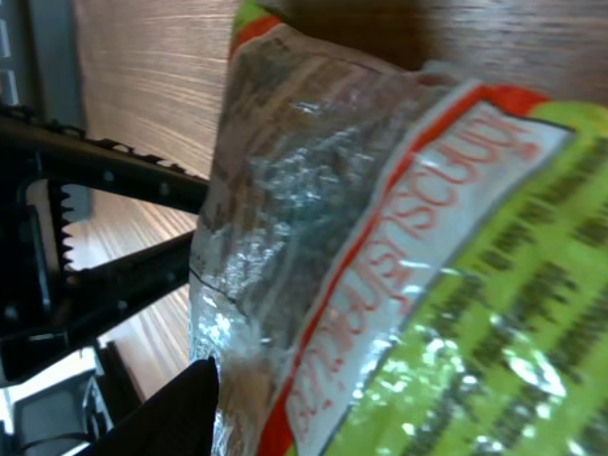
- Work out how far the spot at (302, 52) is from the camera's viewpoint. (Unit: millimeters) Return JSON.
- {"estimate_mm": 95}
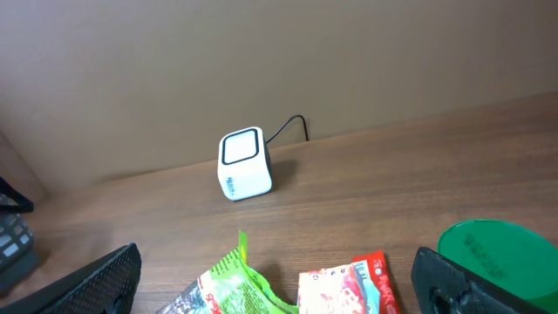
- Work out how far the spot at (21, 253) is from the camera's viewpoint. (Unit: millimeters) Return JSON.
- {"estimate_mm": 519}
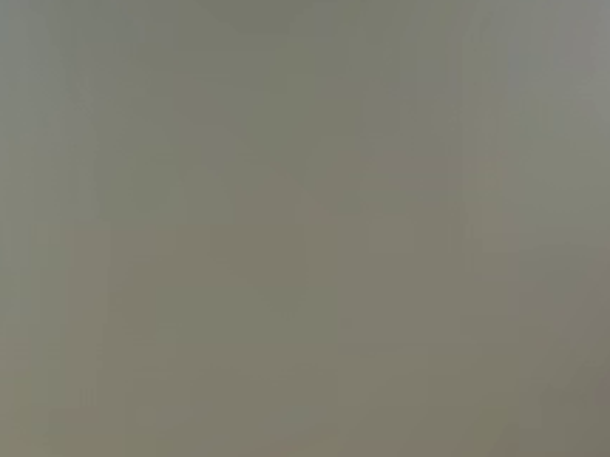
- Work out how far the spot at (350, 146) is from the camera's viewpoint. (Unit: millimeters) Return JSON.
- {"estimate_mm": 648}
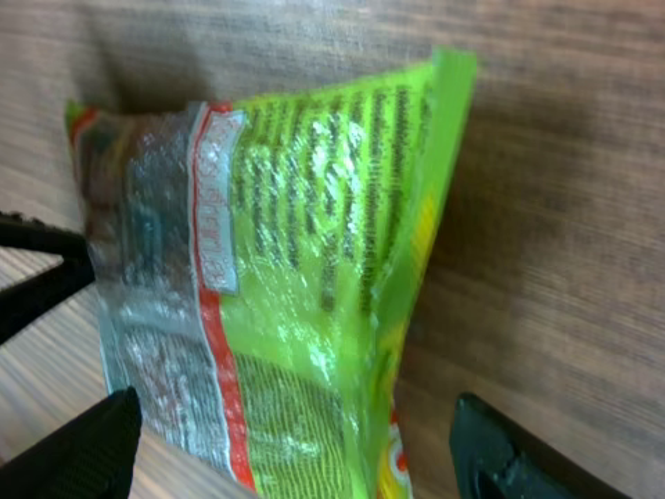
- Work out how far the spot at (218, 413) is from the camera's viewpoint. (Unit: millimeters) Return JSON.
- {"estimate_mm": 150}
